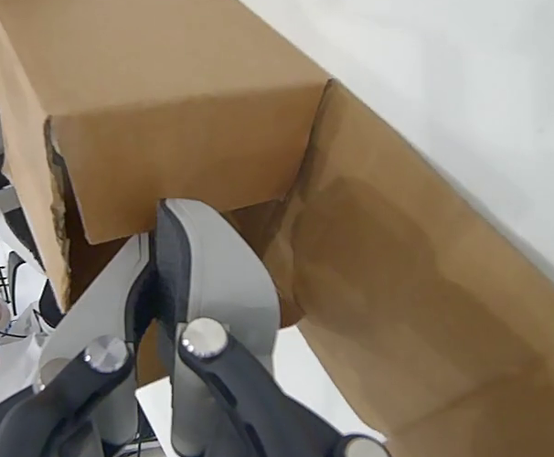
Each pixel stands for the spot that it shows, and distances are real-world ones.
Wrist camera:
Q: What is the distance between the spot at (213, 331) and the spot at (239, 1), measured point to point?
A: 4.6 inches
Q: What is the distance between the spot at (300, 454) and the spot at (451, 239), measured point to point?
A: 2.6 inches
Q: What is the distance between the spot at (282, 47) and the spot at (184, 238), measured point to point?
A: 2.8 inches
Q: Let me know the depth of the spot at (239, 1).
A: 5.8 inches
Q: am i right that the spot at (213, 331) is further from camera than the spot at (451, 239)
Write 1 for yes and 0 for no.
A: 0
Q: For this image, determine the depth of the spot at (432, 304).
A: 4.8 inches
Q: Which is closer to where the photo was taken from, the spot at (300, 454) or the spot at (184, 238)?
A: the spot at (300, 454)
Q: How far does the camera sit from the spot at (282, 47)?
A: 5.2 inches
